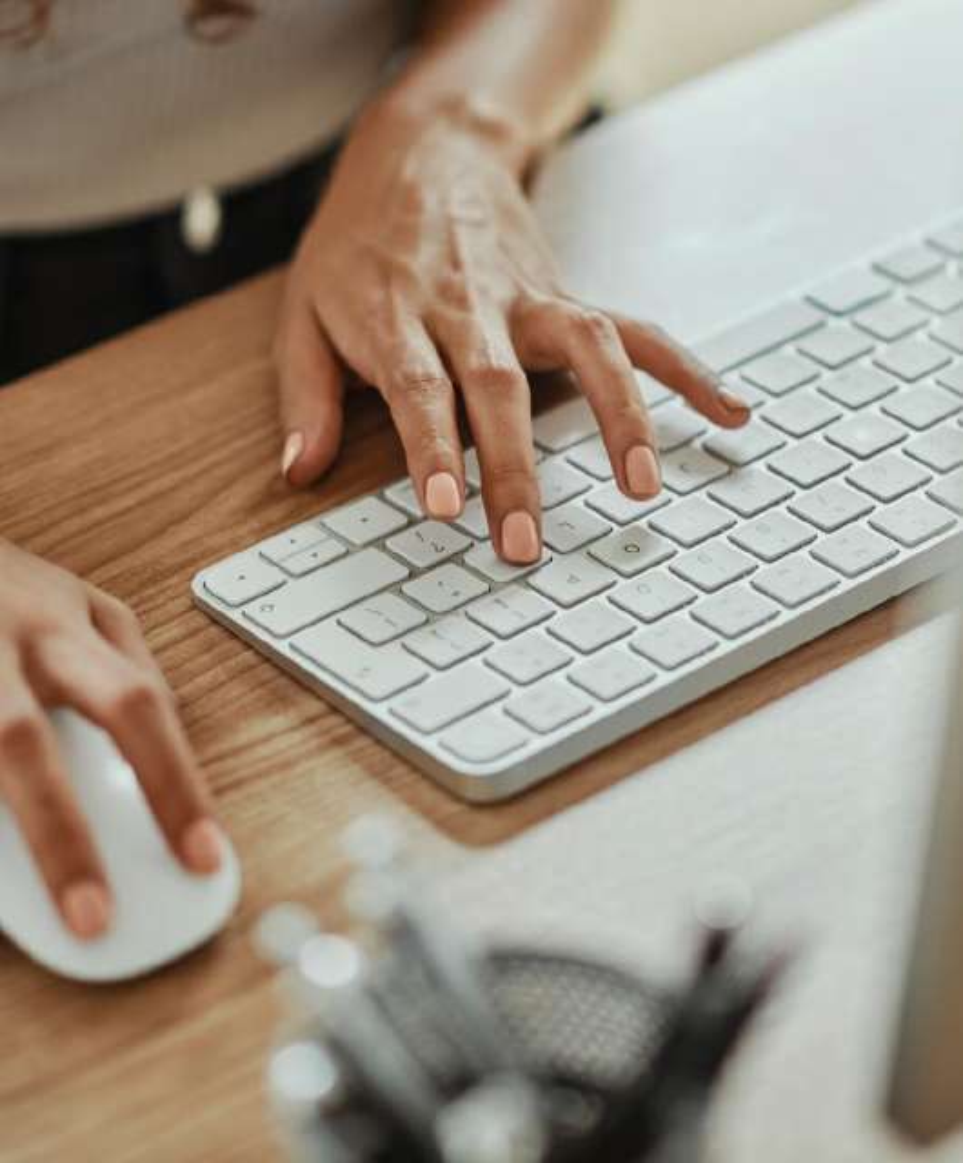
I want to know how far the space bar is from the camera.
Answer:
The space bar sits about 906 millimeters away.
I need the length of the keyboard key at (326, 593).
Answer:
close to 43 millimeters
